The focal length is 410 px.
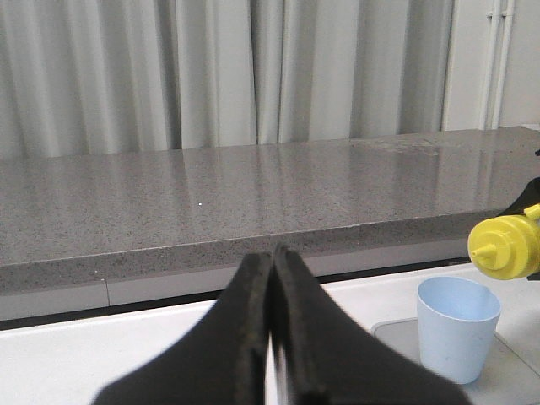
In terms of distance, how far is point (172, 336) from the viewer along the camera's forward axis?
53.7cm

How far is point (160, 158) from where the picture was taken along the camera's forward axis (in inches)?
41.71

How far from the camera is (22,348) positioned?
1.717ft

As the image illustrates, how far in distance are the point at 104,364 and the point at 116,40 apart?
2.729 ft

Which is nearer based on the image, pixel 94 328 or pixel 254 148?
pixel 94 328

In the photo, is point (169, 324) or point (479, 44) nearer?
point (169, 324)

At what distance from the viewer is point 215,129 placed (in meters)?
1.171

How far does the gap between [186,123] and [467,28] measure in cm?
86.9

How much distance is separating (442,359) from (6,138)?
1112mm

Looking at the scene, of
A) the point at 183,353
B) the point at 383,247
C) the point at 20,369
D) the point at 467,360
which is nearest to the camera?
the point at 183,353

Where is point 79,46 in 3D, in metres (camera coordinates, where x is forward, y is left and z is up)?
(1.033, 0.473, 0.339)

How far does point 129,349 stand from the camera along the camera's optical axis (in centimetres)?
51.7

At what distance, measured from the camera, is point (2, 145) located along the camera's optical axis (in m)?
1.069

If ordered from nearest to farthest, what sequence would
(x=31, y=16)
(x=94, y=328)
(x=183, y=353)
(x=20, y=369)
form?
1. (x=183, y=353)
2. (x=20, y=369)
3. (x=94, y=328)
4. (x=31, y=16)

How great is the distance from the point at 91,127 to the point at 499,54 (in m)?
1.200

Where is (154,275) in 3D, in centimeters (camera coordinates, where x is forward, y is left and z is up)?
(58.6, 16.3, -12.9)

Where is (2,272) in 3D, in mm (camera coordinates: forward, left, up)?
(537, 344, -115)

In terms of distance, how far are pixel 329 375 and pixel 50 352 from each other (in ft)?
1.848

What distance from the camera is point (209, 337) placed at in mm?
75

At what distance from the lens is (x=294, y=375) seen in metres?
0.068

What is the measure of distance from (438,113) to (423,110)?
53mm

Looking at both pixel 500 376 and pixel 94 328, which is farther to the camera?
pixel 94 328

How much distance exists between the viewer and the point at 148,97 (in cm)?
110.4
